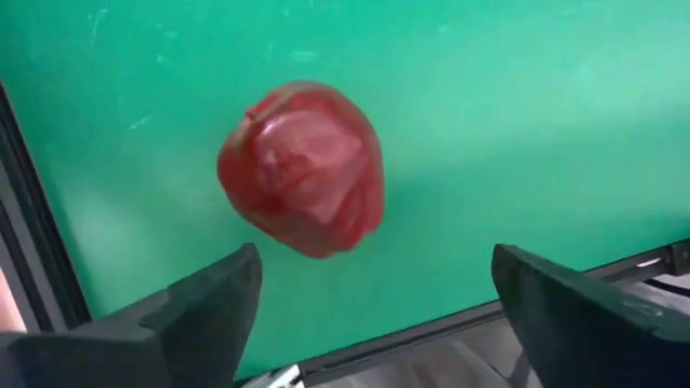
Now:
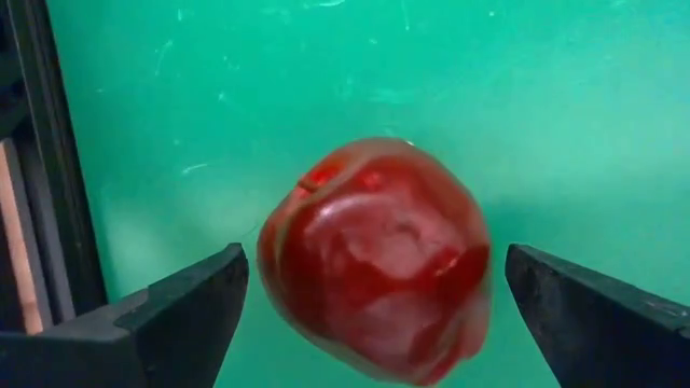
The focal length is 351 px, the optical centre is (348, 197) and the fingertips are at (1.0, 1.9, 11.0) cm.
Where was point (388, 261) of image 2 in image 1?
[314, 153]
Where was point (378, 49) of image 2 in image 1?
[291, 19]
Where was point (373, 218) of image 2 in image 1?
[301, 126]
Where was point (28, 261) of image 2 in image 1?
out of view
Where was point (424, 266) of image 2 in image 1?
[337, 157]
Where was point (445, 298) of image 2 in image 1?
[352, 177]
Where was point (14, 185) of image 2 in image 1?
out of view
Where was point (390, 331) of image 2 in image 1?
[320, 202]
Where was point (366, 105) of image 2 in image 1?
[285, 65]
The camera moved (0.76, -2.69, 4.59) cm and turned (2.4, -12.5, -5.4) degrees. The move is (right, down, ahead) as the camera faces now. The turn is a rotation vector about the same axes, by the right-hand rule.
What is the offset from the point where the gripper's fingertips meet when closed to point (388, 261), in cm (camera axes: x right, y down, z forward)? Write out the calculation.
Match in image 1: (314, 153)
Lens distortion: small
With the camera's turn undone = (314, 153) rotated by (-2.4, 12.5, 5.4) degrees = (394, 168)
Disparity in y = 168 - 261 = -93 px
Pixels from centre = 168 - 197 = -29 px
Depth = (focal length · move down - pixels from centre · move ahead) / disparity = (351 · (-2.69) - (-29) · 4.59) / (-93) = (-944.19 - (-133.11)) / (-93) = -811.08 / (-93) = 8.7 cm
Right of the camera = (x - centre x) · depth / focal length = (388 - 348) · 8.7 / 351 = 1.0 cm
Down from the camera = (y - centre y) · depth / focal length = (261 - 197) · 8.7 / 351 = 1.6 cm
From the fingertips = (right, down, depth) - fingertips = (1.0, 1.6, 8.7) - (1.0, 1.9, 11.0) = (0.0, -0.3, -2.3) cm
Between the fingers? maybe
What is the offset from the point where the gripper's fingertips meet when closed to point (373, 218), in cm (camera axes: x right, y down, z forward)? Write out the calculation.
Match in image 1: (301, 126)
Lens distortion: small
With the camera's turn undone = (301, 126) rotated by (-2.4, 12.5, 5.4) degrees = (384, 141)
Disparity in y = 141 - 218 = -77 px
Pixels from centre = 141 - 197 = -56 px
Depth = (focal length · move down - pixels from centre · move ahead) / disparity = (351 · (-2.69) - (-56) · 4.59) / (-77) = (-944.19 - (-257.04)) / (-77) = -687.15 / (-77) = 8.9 cm
Right of the camera = (x - centre x) · depth / focal length = (373 - 348) · 8.9 / 351 = 0.6 cm
Down from the camera = (y - centre y) · depth / focal length = (218 - 197) · 8.9 / 351 = 0.5 cm
From the fingertips = (right, down, depth) - fingertips = (0.6, 0.5, 8.9) - (1.0, 1.9, 11.0) = (-0.4, -1.4, -2.1) cm
Between the fingers? no
